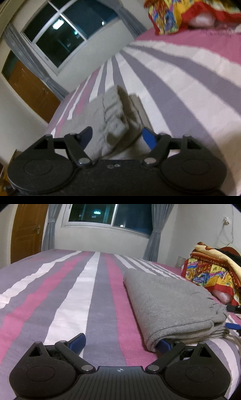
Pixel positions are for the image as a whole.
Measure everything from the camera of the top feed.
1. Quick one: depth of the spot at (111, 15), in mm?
1528mm.
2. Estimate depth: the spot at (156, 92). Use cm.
25.6cm.
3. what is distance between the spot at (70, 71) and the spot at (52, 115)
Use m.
1.091m.
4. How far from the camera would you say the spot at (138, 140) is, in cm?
18.9cm.
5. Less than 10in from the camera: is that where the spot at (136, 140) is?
Yes.
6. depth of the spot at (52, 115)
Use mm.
2123mm.
